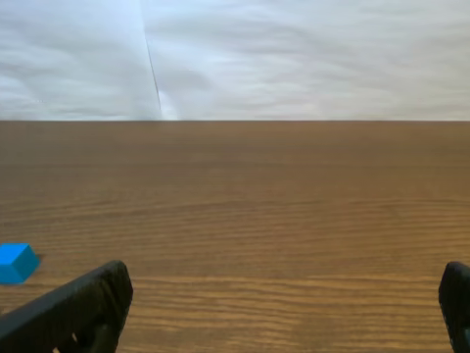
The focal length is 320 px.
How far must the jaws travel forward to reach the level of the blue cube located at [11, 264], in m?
0.143 m.
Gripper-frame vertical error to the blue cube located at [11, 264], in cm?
Shift 13.3 cm down.
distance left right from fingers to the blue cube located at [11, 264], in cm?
Approximately 25.4 cm to the left.
